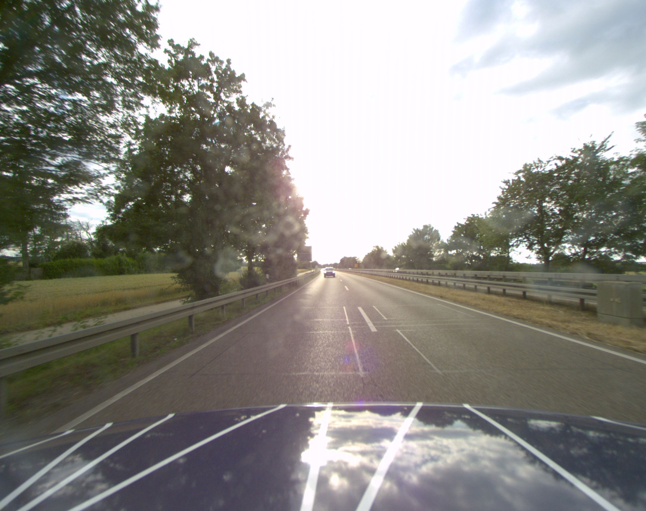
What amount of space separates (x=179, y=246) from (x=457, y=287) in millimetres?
17177

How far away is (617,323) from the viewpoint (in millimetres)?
6384

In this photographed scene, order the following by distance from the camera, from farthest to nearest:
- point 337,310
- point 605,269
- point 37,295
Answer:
point 605,269 > point 37,295 > point 337,310

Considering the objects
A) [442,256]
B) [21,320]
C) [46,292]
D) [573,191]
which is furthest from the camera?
[442,256]

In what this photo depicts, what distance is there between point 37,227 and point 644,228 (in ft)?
117

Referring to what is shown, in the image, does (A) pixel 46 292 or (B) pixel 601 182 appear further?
(B) pixel 601 182

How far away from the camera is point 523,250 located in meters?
30.2

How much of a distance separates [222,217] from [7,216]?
7302 millimetres

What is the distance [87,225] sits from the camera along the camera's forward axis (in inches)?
2363

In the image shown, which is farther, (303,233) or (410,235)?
(410,235)

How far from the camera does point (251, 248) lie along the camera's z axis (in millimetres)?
20530

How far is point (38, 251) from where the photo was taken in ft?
21.0

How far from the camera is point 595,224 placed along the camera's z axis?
23.0 meters

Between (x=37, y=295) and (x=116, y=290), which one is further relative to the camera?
(x=116, y=290)

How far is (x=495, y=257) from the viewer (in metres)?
33.0

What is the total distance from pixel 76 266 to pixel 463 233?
179 feet

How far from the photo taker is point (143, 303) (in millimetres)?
18628

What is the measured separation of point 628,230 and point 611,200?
291 cm

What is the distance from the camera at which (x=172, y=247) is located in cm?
1030

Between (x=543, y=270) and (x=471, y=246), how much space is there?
1402 centimetres

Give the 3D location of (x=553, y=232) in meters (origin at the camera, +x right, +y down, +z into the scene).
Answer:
(19.03, -1.86, 21.42)

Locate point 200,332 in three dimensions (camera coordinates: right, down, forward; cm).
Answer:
(-356, 227, 770)

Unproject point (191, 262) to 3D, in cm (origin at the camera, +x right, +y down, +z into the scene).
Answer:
(-538, 32, 1106)
